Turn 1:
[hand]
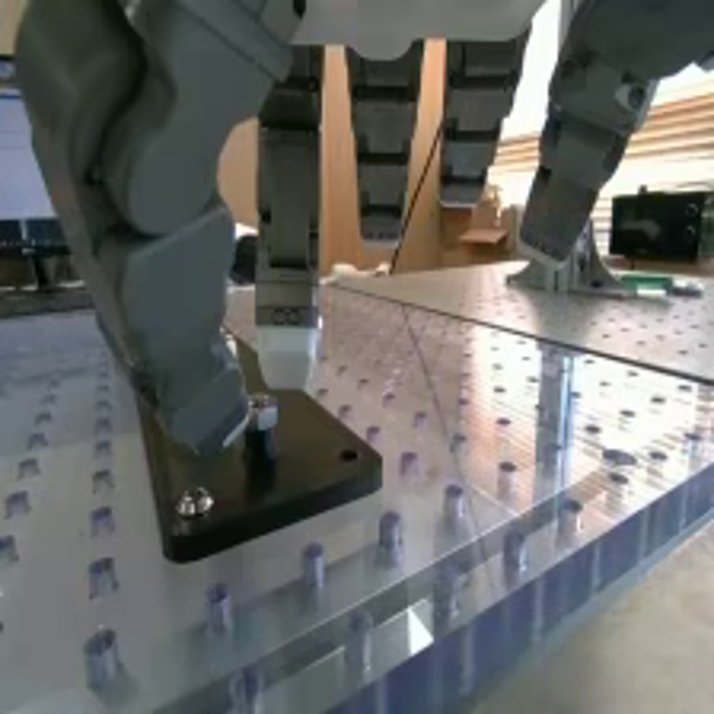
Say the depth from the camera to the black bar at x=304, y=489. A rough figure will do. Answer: About 13 centimeters.
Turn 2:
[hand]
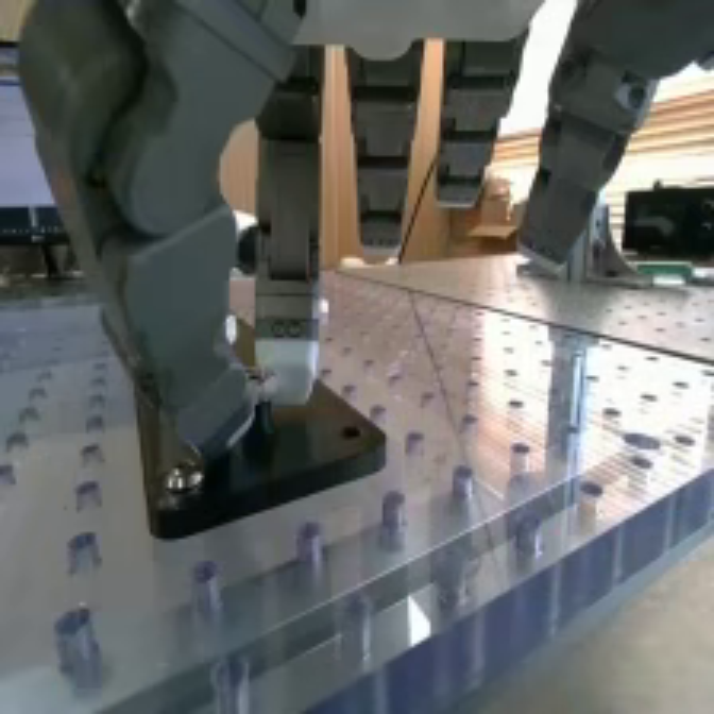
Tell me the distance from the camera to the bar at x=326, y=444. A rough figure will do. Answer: About 13 centimeters.
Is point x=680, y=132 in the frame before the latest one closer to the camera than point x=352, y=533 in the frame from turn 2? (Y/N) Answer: N.
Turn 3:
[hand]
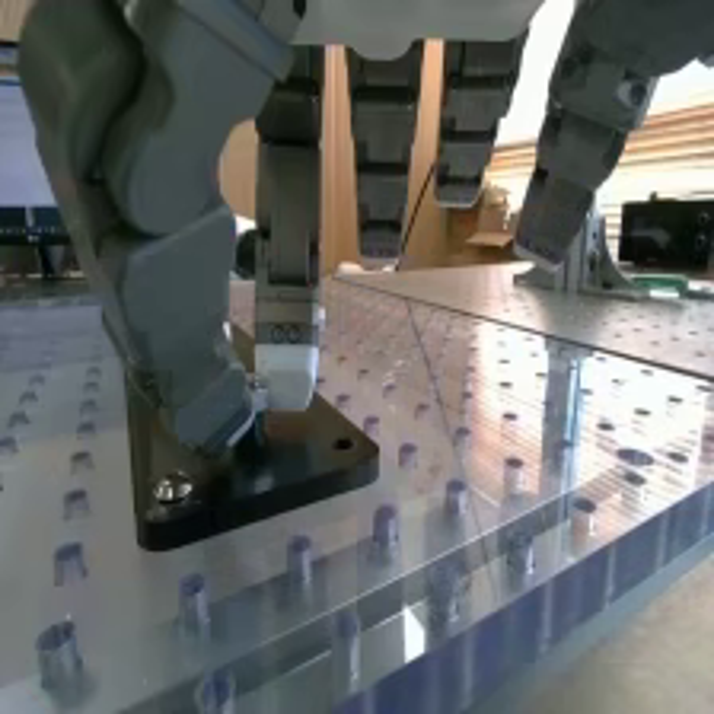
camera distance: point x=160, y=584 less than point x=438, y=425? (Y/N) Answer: Y.
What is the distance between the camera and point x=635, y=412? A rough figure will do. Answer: About 18 centimeters.
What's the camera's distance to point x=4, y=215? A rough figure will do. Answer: About 93 centimeters.
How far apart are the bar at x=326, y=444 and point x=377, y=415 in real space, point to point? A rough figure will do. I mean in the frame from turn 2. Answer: About 4 centimeters.
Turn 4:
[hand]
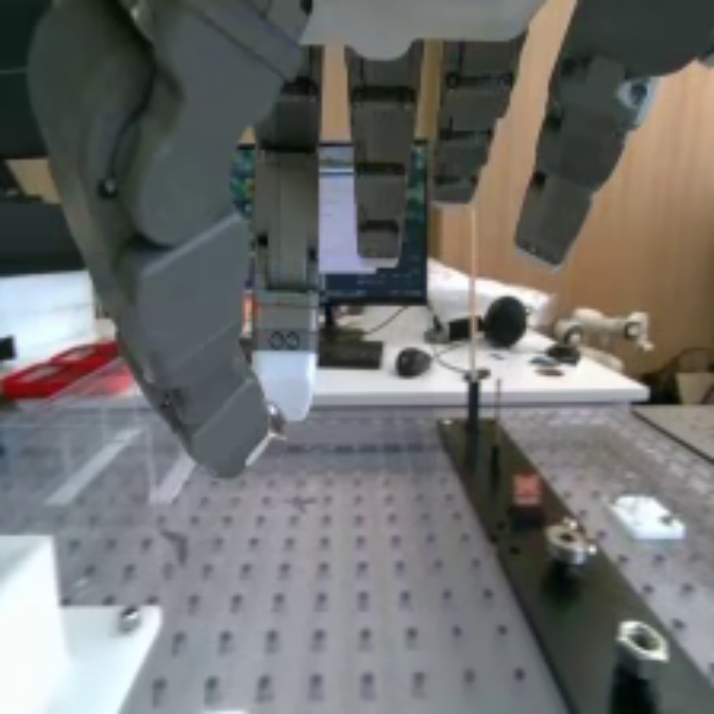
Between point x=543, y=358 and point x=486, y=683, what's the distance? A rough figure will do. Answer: About 83 centimeters.
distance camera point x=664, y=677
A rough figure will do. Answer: About 20 centimeters.
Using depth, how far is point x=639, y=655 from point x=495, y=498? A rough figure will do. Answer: About 14 centimeters.
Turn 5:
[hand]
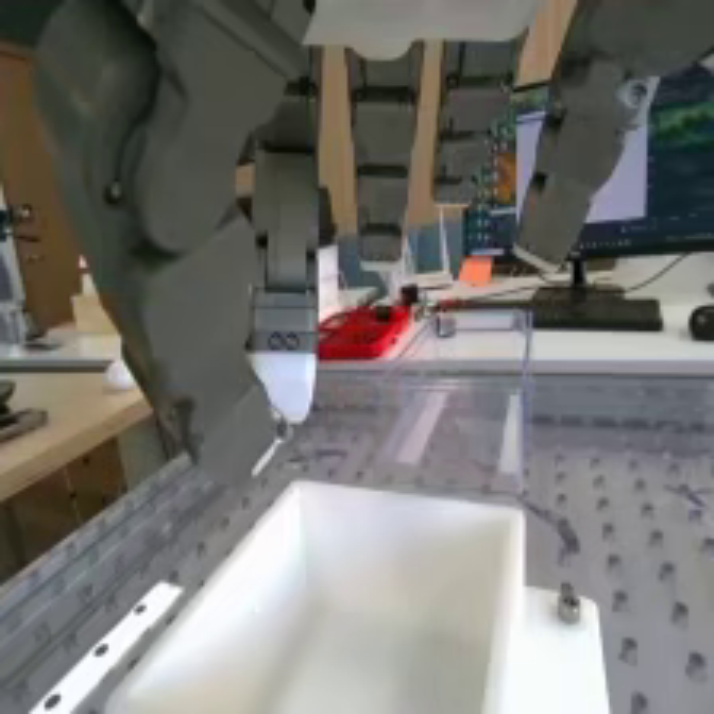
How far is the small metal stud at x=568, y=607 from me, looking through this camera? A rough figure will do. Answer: About 20 centimeters.
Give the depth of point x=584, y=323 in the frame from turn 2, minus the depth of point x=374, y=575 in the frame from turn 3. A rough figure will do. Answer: 20 centimeters.
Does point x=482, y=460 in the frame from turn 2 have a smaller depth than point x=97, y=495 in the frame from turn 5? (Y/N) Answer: Y.
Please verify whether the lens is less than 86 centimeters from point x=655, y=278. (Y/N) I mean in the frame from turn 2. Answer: Y.
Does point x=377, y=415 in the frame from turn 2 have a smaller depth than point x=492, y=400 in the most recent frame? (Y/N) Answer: Y.
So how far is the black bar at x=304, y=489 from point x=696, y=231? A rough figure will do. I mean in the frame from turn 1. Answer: About 276 centimeters.
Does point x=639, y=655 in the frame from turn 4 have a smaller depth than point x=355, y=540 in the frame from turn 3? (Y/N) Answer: N.
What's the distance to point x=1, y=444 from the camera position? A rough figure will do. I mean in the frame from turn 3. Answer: About 16 centimeters.
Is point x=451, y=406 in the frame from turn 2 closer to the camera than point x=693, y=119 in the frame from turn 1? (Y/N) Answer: Y.
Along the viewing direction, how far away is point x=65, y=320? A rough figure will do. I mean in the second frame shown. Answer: About 35 centimeters.
